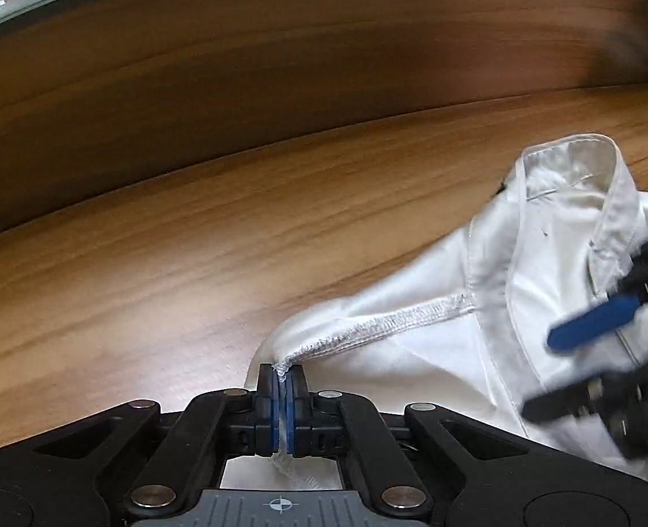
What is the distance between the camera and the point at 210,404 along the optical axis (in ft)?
0.307

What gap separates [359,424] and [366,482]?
0.022 meters

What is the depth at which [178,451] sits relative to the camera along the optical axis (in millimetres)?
70

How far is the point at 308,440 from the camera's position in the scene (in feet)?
0.315

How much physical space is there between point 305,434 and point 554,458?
0.187ft

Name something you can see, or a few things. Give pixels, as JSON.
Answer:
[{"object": "wooden table", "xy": [115, 273]}, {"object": "collar", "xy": [570, 170]}, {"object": "raised wooden wall", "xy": [229, 62]}]

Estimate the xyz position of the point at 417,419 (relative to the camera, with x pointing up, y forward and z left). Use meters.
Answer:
(-0.034, 0.088, -0.021)

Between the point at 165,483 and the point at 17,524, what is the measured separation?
26 mm

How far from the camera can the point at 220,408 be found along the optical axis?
92 millimetres

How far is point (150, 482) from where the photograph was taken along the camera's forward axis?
5.9cm

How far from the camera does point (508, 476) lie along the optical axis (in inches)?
2.48

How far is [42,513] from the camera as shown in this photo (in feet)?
0.149

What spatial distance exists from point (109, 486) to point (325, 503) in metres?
0.038

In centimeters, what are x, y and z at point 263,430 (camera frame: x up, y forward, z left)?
(-4.0, 9.6, 1.4)

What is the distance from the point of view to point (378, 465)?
0.069 meters

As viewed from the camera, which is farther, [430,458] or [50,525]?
[430,458]
